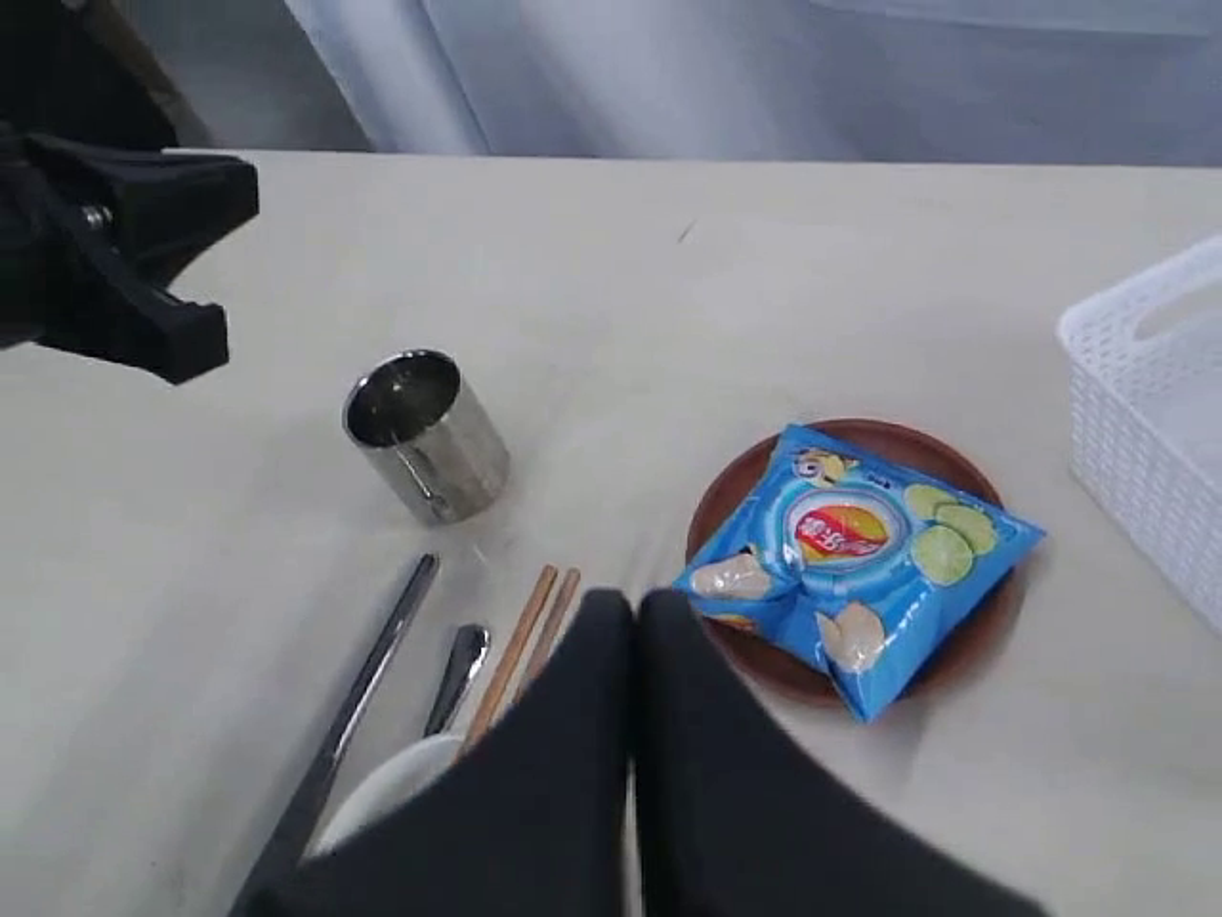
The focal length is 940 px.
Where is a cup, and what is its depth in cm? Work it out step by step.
Pixel: (417, 421)
Endpoints: (379, 364), (473, 513)
Span in pixels = sqrt((473 - 379)^2 + (513 - 364)^2) = 176 px
Physical span ≈ 10.0 cm
Distance from the camera = focal length * physical span / span in pixels = 940 * 10.0 / 176 = 53.4 cm
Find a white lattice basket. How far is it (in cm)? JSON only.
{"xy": [1148, 386], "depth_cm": 45.8}
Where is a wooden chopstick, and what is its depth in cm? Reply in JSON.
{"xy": [524, 619], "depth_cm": 49.1}
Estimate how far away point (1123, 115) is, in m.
0.795
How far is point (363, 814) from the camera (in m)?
0.436
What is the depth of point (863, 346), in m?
0.537
